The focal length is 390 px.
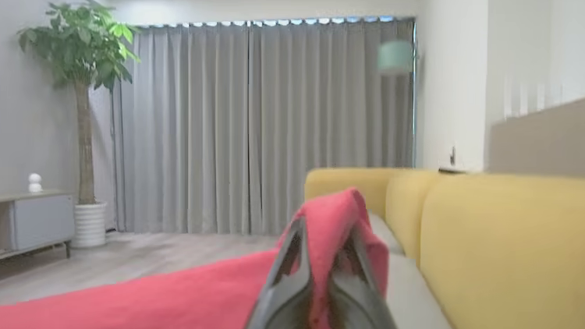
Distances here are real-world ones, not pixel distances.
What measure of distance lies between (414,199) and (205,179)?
2.565 meters

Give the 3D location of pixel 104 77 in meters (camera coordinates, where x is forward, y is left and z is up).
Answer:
(3.039, 1.414, 0.652)

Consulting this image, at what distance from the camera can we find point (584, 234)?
467 millimetres

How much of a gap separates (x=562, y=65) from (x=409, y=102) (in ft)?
6.646

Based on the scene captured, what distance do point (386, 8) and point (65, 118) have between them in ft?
9.537

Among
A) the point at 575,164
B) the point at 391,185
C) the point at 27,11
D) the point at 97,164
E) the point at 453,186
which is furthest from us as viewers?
the point at 97,164

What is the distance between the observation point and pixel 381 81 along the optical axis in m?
3.556

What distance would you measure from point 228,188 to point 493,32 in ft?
8.835

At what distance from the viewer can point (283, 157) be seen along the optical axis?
3.671 meters

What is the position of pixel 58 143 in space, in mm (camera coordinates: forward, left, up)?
(3186, 1865, 160)

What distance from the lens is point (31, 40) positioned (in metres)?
2.888

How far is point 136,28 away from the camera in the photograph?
3837 millimetres

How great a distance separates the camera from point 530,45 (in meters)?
1.608

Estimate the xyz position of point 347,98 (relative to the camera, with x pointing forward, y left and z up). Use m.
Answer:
(3.595, -0.512, 0.608)

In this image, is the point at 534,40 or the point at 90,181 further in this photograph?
the point at 90,181

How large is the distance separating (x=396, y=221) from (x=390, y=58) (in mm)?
1558

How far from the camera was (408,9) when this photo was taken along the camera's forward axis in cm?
350.1

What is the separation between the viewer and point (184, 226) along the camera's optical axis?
12.418 ft

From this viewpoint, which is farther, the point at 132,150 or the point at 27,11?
the point at 132,150

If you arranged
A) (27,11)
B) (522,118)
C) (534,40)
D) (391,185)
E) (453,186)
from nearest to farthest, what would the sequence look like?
(453,186)
(522,118)
(534,40)
(391,185)
(27,11)

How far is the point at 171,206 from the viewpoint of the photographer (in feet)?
12.493

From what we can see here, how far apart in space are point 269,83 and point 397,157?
1.382 m

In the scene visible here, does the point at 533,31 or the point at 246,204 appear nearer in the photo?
the point at 533,31
